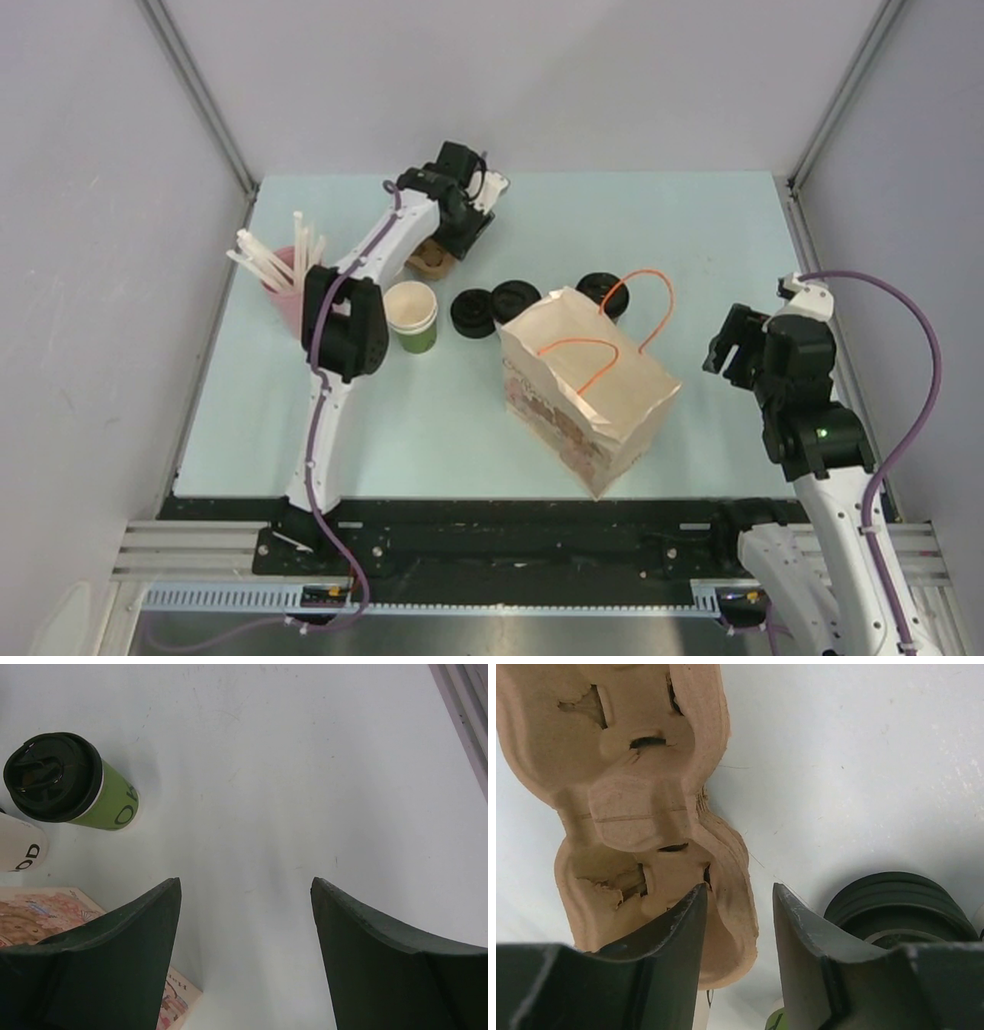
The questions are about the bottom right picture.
Input: Left or right of the gripper: the brown pulp cup carrier at <633, 816>?
Output: left
Input: If the end effector travels 4cm straight along where it's pointed, does it stop short of the brown pulp cup carrier at <633, 816>? Yes or no?
Output: no
